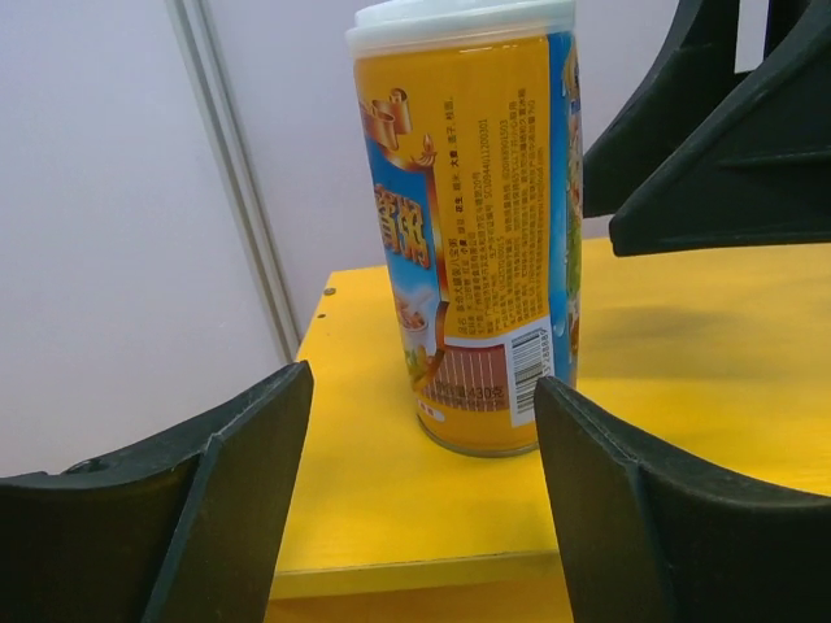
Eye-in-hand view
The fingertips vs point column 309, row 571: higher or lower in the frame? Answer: higher
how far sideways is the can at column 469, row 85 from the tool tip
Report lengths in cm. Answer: 1.1 centimetres to the right
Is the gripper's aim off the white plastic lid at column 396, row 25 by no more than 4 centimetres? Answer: nope
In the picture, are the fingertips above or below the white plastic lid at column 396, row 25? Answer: below
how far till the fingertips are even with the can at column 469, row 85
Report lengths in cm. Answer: 4.3 centimetres
